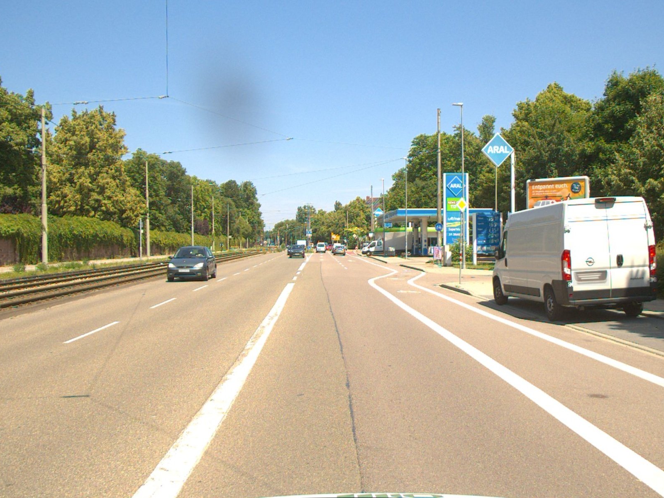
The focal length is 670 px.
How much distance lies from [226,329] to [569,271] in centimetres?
707

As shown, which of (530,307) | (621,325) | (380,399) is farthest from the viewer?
(530,307)

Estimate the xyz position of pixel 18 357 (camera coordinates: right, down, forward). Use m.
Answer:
(-4.60, 1.52, 10.00)

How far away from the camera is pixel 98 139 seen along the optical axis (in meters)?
71.4

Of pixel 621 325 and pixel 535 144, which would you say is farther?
pixel 535 144

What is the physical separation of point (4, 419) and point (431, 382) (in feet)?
14.0

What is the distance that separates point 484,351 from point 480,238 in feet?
117

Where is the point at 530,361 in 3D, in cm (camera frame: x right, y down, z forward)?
(265, 143, 886)

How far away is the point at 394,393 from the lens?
682 cm

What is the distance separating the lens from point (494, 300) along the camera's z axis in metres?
19.1

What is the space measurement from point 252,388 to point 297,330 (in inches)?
186

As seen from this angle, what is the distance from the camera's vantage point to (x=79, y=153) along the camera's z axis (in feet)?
236

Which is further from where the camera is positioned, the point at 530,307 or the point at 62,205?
the point at 62,205

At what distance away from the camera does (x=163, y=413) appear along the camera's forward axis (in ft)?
20.1

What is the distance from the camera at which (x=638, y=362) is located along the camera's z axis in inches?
348

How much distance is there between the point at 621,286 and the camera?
13.8 metres

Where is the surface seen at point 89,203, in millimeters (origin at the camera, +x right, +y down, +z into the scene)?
(-25003, -4482, 70116)

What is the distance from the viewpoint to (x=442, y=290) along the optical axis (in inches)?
889

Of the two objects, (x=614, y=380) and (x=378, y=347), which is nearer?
(x=614, y=380)

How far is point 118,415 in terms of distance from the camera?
20.2 ft

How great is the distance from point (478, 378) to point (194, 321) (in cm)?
748

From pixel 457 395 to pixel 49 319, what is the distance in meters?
11.0

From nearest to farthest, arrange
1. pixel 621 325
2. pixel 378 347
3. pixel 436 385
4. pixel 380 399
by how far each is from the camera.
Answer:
pixel 380 399, pixel 436 385, pixel 378 347, pixel 621 325
